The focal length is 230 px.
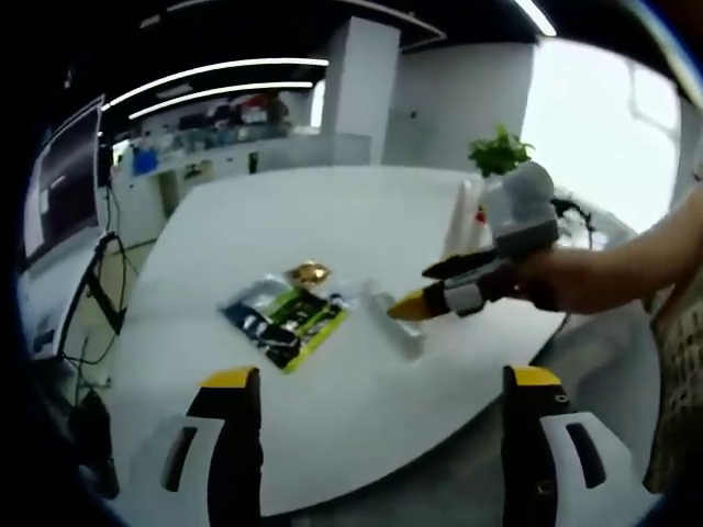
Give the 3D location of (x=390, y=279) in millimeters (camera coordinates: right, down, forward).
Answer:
(28, 15, 386)

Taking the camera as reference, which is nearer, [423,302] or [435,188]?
[423,302]

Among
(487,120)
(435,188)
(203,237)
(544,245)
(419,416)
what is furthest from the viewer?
(487,120)

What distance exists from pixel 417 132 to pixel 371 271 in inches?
124.03

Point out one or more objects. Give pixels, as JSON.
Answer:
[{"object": "fallen bottle", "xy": [395, 322]}]

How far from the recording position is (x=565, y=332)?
0.27 m

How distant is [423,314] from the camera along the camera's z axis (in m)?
0.20

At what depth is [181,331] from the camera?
0.23m

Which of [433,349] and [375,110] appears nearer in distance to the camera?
[433,349]

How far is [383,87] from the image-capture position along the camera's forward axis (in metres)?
2.21

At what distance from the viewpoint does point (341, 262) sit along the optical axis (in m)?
0.41

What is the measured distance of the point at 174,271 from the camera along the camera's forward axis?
1.068 feet

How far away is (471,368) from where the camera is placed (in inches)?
9.95

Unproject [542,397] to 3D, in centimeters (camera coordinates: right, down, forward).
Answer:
(6.7, 5.1, 6.4)

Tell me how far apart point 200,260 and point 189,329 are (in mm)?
183

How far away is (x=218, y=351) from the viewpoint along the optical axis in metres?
0.23

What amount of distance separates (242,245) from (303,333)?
269 millimetres

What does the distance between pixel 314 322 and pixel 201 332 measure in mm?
162
